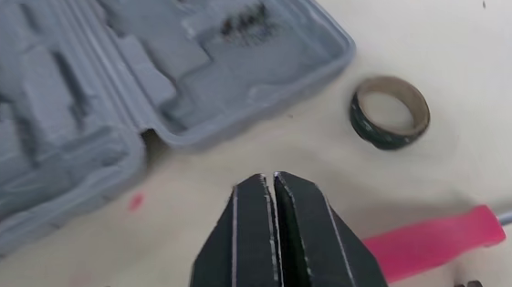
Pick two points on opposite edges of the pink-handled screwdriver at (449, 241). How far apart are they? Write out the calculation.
Physical size ≈ 1.8 cm
Endpoints: (442, 218), (455, 257)
Apparent size = √((455 - 442)² + (257 - 218)²) = 41 px
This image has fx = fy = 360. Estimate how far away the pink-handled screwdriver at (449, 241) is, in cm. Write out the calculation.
Depth = focal length · physical size / apparent size = 360 · 1.8 / 41 = 15.8 cm
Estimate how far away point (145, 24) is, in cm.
22.9
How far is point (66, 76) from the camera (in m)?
0.208
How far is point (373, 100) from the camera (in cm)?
20.7
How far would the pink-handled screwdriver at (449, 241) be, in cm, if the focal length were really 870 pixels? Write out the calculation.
Depth = focal length · physical size / apparent size = 870 · 1.8 / 41 = 38.2 cm
